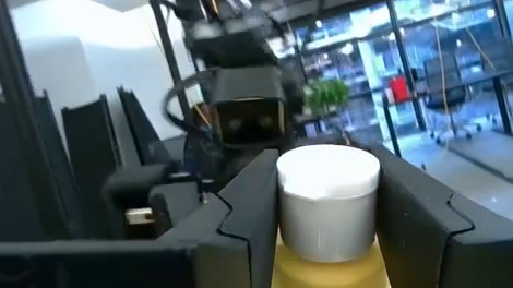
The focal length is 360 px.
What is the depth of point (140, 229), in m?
0.227
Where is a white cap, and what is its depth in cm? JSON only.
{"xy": [324, 170], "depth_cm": 8.7}
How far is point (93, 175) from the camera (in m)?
3.560
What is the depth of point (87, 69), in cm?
407.2
